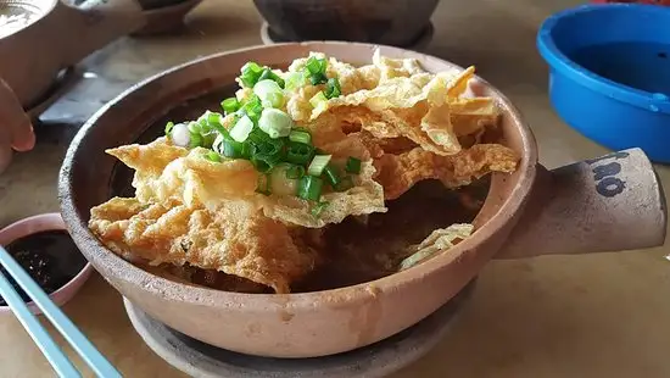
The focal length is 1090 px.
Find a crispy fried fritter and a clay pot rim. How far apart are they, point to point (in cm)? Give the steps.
Crispy fried fritter: at (204, 239), depth ~ 49.8 cm
Clay pot rim: at (296, 298), depth ~ 45.4 cm
Difference in the image plane ~ 4.9 cm
Depth difference = 49.8 - 45.4 = 4.4 cm
Distance = sqrt(difference in the image plane**2 + depth difference**2) = sqrt(4.9**2 + 4.4**2) = 6.6 cm
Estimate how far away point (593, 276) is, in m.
0.603
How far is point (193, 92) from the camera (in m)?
0.613
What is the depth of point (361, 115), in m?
0.538
